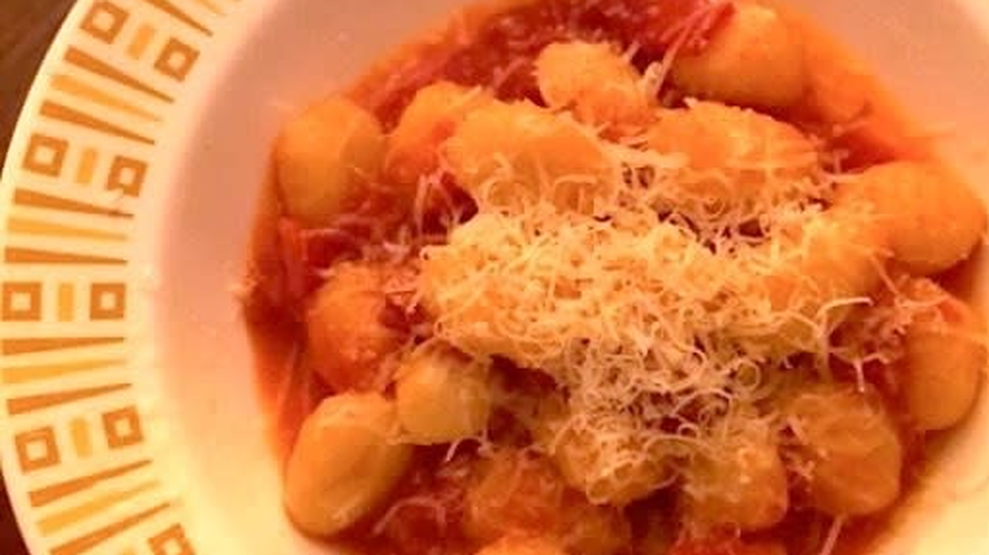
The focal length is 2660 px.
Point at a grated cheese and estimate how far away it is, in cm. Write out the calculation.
Position in the image: (646, 309)
Endpoints: (434, 324), (878, 282)
Apparent size = √((878 − 434)² + (324 − 282)²) = 446 px
Actual size ≈ 8.0 cm
Depth = focal length × actual size / apparent size = 2660 × 8.0 / 446 = 47.7 cm
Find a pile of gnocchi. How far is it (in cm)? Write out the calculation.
Position in the image: (610, 317)
Endpoints: (274, 397), (986, 224)
Apparent size = √((986 − 274)² + (397 − 224)²) = 733 px
Actual size ≈ 13.6 cm
Depth = focal length × actual size / apparent size = 2660 × 13.6 / 733 = 49.4 cm
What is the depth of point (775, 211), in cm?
49.0
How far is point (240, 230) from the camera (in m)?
0.52
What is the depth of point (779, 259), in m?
0.48
